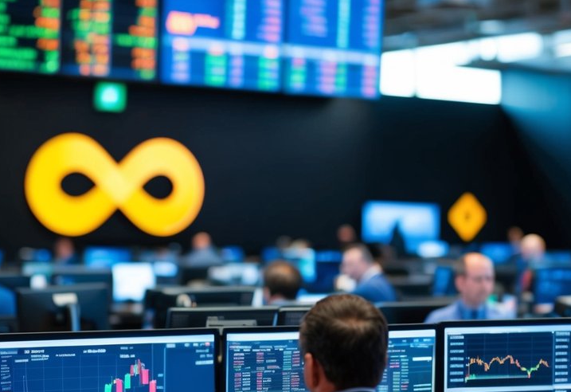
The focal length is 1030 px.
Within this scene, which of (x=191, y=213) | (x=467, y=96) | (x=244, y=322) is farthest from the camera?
(x=467, y=96)

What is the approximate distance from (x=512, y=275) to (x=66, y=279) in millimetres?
4326

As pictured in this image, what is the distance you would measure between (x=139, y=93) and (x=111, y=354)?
8.61 meters

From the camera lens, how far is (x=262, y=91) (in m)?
10.1

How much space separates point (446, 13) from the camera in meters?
15.3

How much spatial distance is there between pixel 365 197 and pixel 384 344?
12.7 metres

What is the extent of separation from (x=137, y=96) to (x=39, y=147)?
1201 millimetres

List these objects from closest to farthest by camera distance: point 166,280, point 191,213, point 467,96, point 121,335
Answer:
1. point 121,335
2. point 166,280
3. point 191,213
4. point 467,96

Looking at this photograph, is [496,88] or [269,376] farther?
[496,88]

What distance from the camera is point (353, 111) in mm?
12662

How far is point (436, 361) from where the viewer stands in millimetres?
3188

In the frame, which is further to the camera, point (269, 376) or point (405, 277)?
point (405, 277)

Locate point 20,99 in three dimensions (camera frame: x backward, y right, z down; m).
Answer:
(-10.67, -2.70, -0.99)

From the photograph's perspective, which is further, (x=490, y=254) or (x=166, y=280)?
(x=490, y=254)

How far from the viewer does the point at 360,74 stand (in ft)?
32.7

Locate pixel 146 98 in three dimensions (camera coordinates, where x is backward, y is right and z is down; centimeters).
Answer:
(-1130, -151, -106)

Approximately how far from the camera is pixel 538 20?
1369 centimetres

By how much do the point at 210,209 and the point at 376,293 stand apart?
18.4ft

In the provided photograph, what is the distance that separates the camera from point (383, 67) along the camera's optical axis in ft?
57.3

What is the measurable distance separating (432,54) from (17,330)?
41.6 ft

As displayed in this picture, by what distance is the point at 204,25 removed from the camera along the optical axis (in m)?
9.26

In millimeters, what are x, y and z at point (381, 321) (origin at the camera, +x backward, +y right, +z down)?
(-2280, 215, 280)

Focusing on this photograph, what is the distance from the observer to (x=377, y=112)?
16.3m
